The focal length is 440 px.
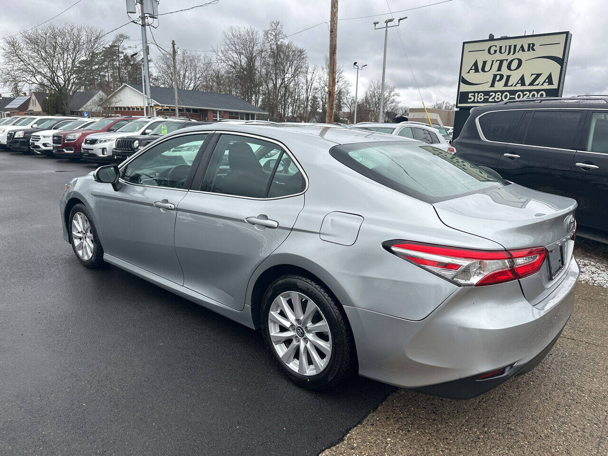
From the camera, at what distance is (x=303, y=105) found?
66625 mm

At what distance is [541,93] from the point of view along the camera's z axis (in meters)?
13.0

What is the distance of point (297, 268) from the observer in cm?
262

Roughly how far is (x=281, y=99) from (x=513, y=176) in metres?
60.7

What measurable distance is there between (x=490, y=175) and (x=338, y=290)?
5.75 feet

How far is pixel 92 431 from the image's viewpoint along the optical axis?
2314 mm

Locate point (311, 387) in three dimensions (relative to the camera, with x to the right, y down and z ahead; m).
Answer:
(0.04, 0.97, 2.67)

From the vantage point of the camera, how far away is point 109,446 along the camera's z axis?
222 centimetres

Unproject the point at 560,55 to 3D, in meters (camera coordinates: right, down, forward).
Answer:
(7.35, -4.94, 12.59)

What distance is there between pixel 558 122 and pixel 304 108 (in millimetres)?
63709

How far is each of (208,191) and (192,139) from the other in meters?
0.58

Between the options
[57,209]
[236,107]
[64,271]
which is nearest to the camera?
[64,271]

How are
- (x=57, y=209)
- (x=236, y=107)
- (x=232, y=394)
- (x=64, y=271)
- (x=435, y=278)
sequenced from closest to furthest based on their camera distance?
(x=435, y=278), (x=232, y=394), (x=64, y=271), (x=57, y=209), (x=236, y=107)

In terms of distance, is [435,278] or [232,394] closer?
[435,278]

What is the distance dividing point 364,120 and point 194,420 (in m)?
77.2

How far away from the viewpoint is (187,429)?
7.75ft

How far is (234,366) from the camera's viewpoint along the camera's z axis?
298 centimetres

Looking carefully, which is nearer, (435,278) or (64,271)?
(435,278)

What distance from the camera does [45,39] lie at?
149 ft

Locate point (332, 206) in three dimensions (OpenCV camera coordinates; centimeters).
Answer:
(16, -12, 251)

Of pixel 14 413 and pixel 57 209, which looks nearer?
pixel 14 413

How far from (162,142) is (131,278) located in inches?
60.7

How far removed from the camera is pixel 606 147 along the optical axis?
5.11 meters
